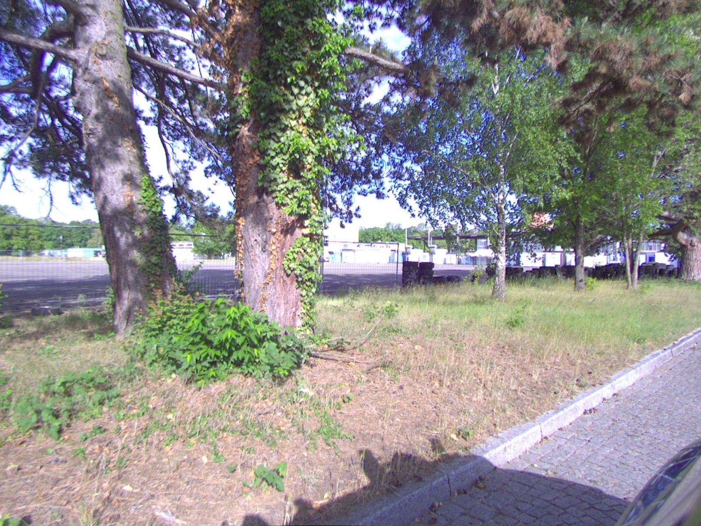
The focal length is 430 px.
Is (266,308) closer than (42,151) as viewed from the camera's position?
Yes

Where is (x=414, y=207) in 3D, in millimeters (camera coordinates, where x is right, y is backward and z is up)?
(1923, -13326, 1610)

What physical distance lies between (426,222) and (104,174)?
1053 cm

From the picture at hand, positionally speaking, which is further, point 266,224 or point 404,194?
point 404,194

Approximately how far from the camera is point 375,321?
7840 mm

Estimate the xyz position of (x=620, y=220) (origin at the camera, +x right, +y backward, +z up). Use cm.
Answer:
(1082, -1831, 164)

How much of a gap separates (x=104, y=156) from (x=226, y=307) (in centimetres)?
304

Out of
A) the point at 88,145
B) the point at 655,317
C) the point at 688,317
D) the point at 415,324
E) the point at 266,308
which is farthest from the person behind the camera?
the point at 688,317

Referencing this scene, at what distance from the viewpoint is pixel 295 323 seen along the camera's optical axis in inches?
264

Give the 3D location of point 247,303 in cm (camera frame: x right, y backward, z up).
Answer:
(-110, -459, -42)

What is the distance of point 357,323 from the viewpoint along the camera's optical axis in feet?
24.2

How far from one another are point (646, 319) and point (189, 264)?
34.1 feet

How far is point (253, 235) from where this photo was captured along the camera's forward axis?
4456mm

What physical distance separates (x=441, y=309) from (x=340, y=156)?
5459mm

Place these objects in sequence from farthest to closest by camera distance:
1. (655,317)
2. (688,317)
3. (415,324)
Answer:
(688,317)
(655,317)
(415,324)

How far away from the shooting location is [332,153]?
474 cm

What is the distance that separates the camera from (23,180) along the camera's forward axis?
9142 mm

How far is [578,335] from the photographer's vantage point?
271 inches

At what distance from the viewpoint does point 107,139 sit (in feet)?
18.0

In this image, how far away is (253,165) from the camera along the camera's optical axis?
4.64m

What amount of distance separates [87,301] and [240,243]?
5248 millimetres

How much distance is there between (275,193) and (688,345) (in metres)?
8.26

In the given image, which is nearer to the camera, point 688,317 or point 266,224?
point 266,224
